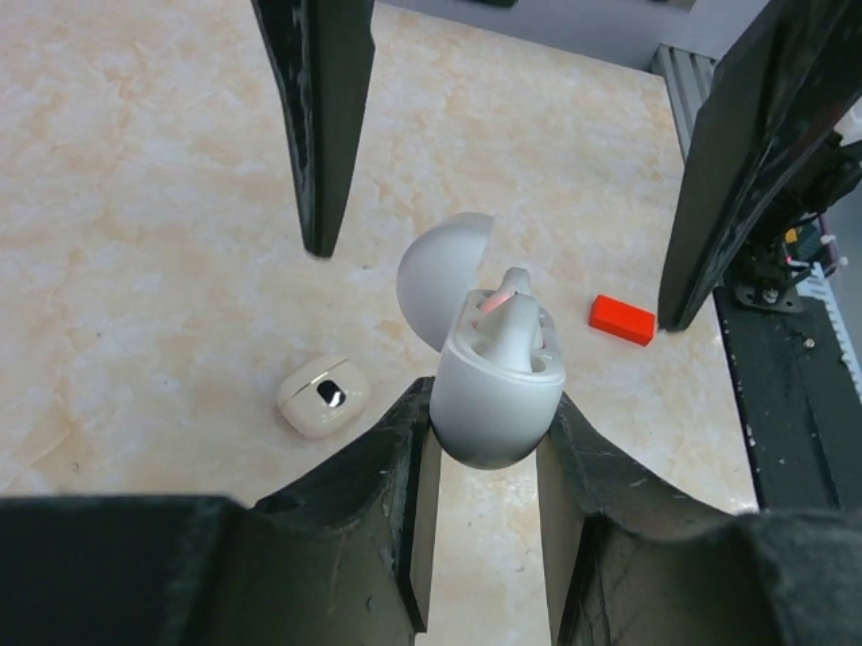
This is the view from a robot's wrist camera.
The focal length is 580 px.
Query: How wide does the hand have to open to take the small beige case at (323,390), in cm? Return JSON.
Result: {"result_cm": 5.3}
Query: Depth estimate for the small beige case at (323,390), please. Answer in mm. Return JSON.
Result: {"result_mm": 359}
